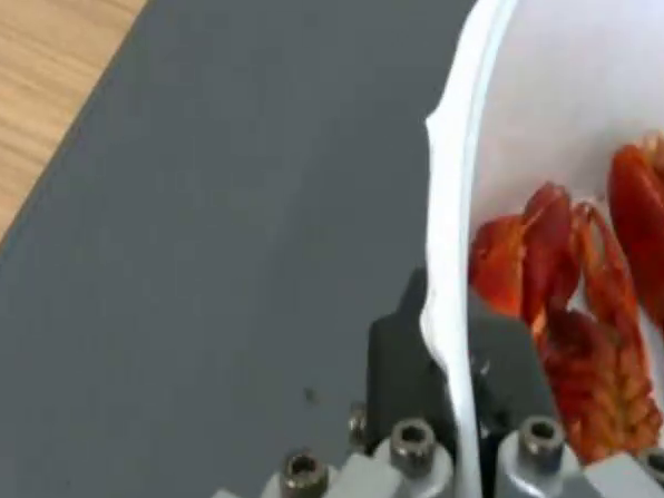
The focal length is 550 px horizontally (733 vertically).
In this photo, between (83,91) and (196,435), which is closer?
(196,435)

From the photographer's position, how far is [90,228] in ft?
0.620

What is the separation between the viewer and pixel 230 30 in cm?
23.3

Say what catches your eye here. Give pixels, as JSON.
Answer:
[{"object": "thin wall", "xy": [457, 427]}]

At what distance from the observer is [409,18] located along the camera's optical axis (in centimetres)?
25.5

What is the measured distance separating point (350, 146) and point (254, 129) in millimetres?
37

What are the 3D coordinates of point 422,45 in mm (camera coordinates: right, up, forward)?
(42, 69, 249)

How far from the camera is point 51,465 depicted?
0.158 meters

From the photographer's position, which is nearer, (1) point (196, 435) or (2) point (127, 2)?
(1) point (196, 435)

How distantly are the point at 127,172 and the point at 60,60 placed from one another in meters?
0.047

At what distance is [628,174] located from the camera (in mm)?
198

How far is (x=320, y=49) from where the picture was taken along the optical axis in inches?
9.34

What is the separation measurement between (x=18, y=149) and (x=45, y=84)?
0.93 inches

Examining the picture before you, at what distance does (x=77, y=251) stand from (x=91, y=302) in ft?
0.050

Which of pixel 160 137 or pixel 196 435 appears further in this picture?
pixel 160 137

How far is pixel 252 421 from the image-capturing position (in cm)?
16.9

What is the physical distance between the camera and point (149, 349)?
0.175m

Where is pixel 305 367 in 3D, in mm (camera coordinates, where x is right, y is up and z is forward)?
(-8, -29, 178)
